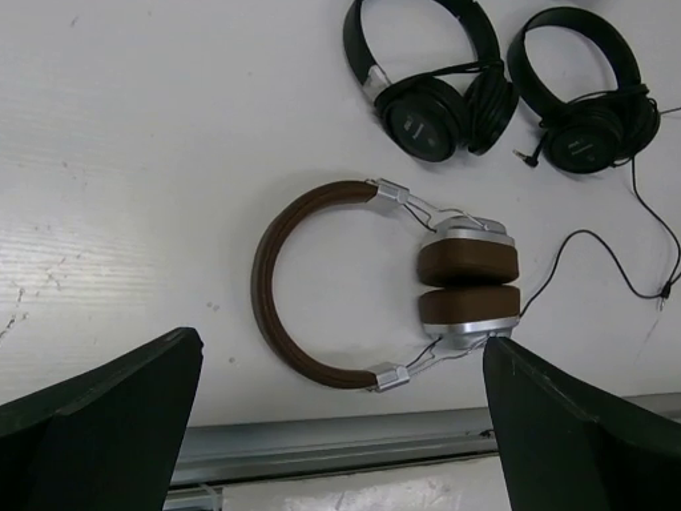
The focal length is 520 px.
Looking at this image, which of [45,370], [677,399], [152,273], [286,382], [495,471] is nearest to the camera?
[45,370]

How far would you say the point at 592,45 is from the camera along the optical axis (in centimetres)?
57.2

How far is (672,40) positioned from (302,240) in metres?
0.557

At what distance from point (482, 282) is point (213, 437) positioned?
0.237m

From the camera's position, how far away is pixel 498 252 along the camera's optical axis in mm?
400

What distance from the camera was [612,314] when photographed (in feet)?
1.766

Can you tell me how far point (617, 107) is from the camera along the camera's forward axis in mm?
502

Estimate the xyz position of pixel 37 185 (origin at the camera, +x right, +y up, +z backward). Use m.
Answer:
(-0.192, 0.044, -0.340)

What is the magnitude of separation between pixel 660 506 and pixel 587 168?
1.676 ft

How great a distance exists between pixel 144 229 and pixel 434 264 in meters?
0.215

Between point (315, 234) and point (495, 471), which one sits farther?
point (495, 471)

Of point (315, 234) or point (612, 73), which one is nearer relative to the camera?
point (315, 234)

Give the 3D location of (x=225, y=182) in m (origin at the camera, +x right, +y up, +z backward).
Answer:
(-0.084, 0.053, -0.389)

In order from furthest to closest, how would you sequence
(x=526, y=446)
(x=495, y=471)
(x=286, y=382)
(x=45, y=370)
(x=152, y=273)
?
(x=495, y=471) → (x=286, y=382) → (x=152, y=273) → (x=45, y=370) → (x=526, y=446)

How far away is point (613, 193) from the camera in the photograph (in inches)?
22.08

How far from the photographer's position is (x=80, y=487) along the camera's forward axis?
88 mm

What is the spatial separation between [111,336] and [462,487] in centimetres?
30.6

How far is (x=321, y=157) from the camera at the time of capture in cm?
42.4

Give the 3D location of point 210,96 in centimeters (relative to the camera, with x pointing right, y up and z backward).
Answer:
(-9.5, 11.6, -39.4)

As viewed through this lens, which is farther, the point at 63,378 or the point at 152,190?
the point at 152,190

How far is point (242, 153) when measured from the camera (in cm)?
39.8

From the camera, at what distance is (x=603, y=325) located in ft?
1.742

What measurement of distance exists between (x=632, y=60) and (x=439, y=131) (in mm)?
283
